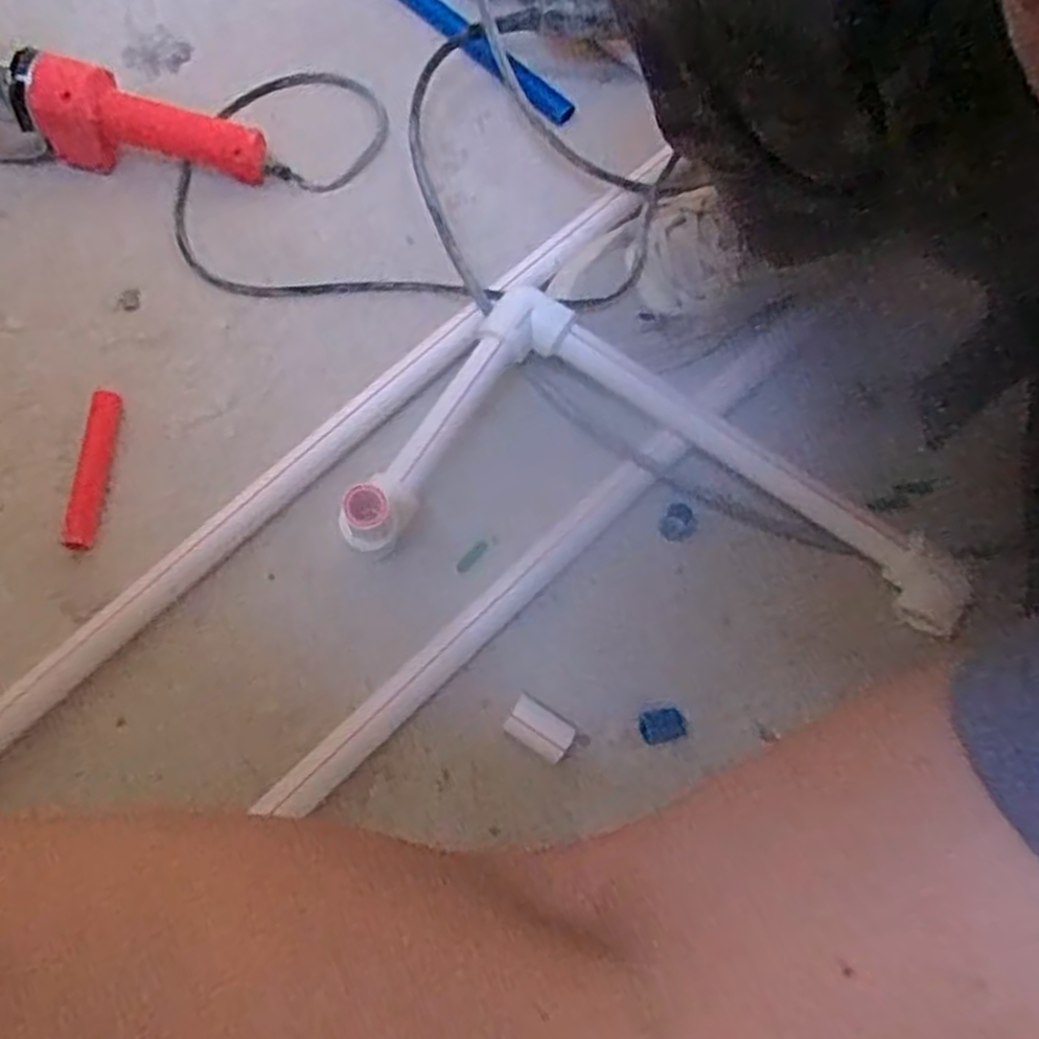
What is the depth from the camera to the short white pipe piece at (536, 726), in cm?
51.5
